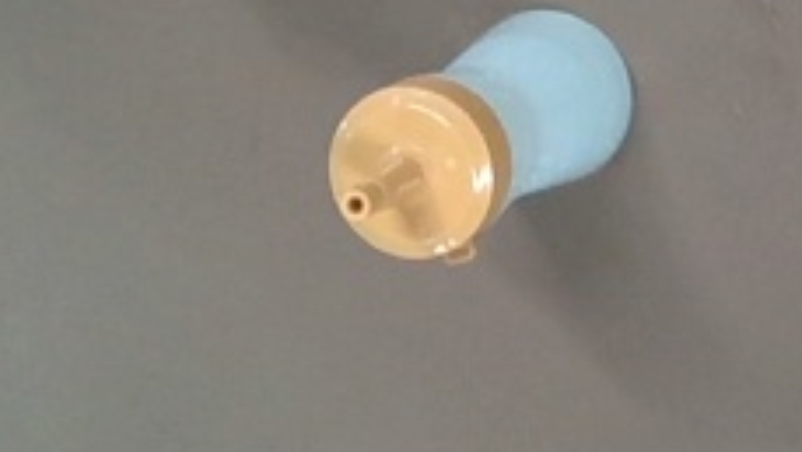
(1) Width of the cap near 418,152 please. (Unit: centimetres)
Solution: The true width of the cap near 418,152 is 5.4 centimetres.
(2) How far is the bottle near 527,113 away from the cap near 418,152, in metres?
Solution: The distance separating the bottle near 527,113 and the cap near 418,152 is roughly 0.055 metres.
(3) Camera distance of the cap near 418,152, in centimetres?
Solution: In camera coordinates, the cap near 418,152 has a depth of 40.1 centimetres.
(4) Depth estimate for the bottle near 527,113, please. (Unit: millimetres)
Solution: The depth of the bottle near 527,113 is 445 millimetres.
